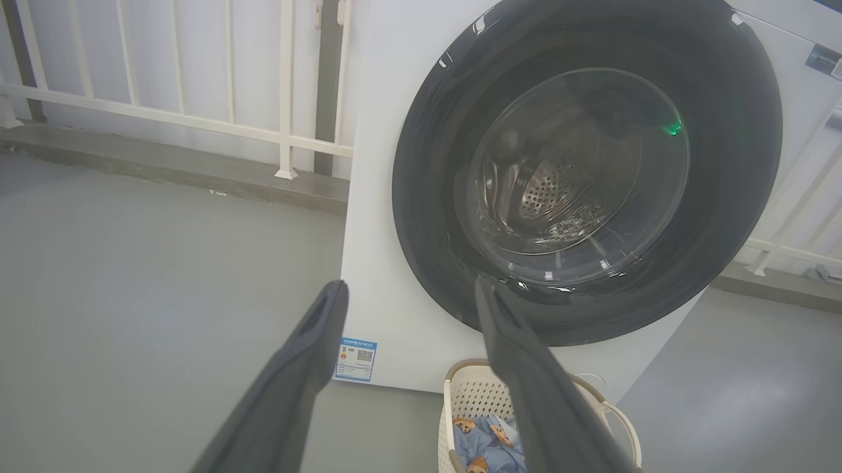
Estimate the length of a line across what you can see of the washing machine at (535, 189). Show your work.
Physical span ≈ 50.9 cm
Edges: (351, 179), (765, 203)
Span in pixels = √((765 - 351)² + (203 - 179)²) = 415 px
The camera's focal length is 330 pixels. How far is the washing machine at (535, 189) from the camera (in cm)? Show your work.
Depth = focal length · physical span / span in pixels = 330 · 50.9 / 415 = 40.5 cm
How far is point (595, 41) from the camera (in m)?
0.328
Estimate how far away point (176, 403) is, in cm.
50.7
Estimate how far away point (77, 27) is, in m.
0.941
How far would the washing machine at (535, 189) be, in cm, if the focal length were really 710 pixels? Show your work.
Depth = focal length · physical span / span in pixels = 710 · 50.9 / 415 = 87.1 cm
